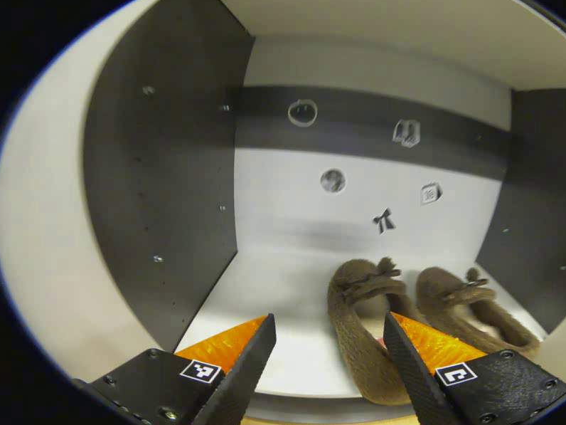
<question>Q: distance between the point at <308, 390> and the point at <376, 183> in inches? Digits only.</question>
<answer>13.5</answer>
<question>Find the distance between the point at <308, 390> and the camera. Give it in inches. Digits only.</question>
<answer>5.9</answer>
<question>How far would I have to move to get from the point at <417, 221> to the point at <186, 137> in a straight line in inches? Digits only.</question>
<answer>15.4</answer>
<question>Which is nearest the camera out of the point at <181, 312> and the point at <376, 183>?</question>
<answer>point at <181, 312></answer>
<question>What's the range from the camera to the point at <287, 233> in inches? Digits only.</question>
<answer>16.5</answer>
<question>Give the depth of the point at <186, 137> relative to the camera. Give it in inches. Digits only.</question>
<answer>8.0</answer>
<question>How far into the scene is the point at <417, 221>, counting from the camera in inches? Digits only.</question>
<answer>14.2</answer>
